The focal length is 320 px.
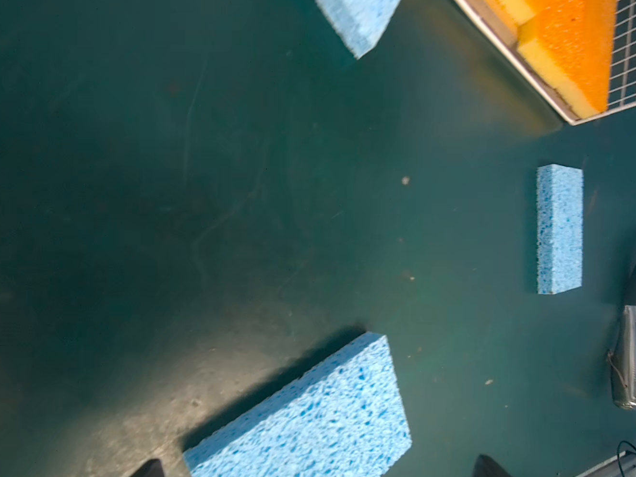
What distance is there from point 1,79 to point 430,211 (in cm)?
22.3

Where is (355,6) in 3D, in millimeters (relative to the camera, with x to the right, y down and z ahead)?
(20, -110, 180)

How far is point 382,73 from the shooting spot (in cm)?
21.1

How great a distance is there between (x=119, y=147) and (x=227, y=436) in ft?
0.40

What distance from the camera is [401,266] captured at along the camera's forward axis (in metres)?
0.22

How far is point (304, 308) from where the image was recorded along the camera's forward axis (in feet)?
0.57

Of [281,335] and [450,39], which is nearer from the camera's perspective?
[281,335]

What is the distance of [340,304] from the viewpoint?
0.19 meters

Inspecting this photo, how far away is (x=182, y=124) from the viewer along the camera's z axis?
0.472 ft

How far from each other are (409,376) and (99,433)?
180mm

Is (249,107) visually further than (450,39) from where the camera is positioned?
No

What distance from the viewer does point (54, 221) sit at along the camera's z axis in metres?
0.12

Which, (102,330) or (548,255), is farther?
(548,255)

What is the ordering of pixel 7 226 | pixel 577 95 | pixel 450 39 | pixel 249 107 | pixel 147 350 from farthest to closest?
pixel 577 95 > pixel 450 39 > pixel 249 107 > pixel 147 350 > pixel 7 226

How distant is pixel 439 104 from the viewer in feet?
0.79

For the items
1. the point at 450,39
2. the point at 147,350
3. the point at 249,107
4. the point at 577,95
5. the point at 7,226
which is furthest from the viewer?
the point at 577,95

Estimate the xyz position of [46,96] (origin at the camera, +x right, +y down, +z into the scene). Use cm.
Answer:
(-9.5, -4.6, 11.9)

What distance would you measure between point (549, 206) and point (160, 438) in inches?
14.28

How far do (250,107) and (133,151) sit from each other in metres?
0.06

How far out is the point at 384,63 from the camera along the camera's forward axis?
0.696 ft

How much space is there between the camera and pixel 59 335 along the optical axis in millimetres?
115

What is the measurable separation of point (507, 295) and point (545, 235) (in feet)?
0.25

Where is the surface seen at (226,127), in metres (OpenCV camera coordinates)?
(-0.042, -0.046, 0.154)
